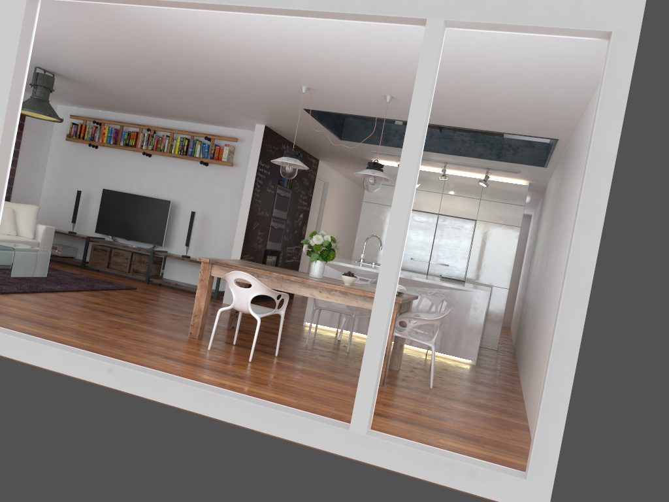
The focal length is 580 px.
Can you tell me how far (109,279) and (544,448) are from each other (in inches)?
273

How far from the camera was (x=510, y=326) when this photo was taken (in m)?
12.8

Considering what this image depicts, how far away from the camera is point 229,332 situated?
589cm

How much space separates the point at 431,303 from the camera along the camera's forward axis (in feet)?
22.5

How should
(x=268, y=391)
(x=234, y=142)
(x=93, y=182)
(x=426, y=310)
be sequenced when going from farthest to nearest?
(x=93, y=182), (x=234, y=142), (x=426, y=310), (x=268, y=391)

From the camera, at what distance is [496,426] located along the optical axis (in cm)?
416

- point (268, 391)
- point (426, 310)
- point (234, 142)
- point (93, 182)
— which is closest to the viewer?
point (268, 391)

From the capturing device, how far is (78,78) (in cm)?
713

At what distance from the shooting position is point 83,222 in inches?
367

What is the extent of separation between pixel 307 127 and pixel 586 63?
14.1 feet

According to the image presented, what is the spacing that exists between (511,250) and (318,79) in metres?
4.47

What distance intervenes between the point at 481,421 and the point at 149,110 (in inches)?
260

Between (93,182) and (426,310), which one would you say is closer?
(426,310)

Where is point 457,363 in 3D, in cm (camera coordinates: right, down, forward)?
(141, 129, 665)

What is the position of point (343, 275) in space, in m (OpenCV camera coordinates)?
(0.09, 0.22, 5.22)

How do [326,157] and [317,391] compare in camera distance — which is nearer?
[317,391]

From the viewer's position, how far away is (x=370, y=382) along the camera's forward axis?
288 cm

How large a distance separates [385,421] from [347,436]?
819mm

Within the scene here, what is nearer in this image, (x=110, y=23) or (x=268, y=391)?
(x=268, y=391)

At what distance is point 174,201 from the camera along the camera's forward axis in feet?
29.2

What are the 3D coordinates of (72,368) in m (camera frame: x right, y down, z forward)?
(-1.58, 0.70, 3.48)

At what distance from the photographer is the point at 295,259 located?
10.0 meters

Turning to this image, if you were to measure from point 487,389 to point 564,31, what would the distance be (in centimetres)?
360
